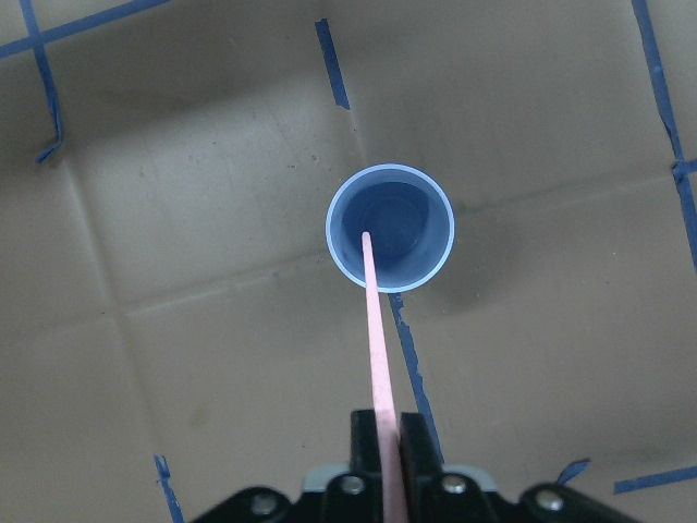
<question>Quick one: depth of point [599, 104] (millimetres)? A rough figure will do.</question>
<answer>393mm</answer>
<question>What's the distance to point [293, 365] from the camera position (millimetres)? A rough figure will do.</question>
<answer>432mm</answer>
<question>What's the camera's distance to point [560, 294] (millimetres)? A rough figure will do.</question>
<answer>407mm</answer>
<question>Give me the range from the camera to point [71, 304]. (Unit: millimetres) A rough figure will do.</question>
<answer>446mm</answer>
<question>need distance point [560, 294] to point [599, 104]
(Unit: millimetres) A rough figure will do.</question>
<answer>153mm</answer>
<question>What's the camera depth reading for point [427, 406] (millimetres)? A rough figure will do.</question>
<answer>423mm</answer>
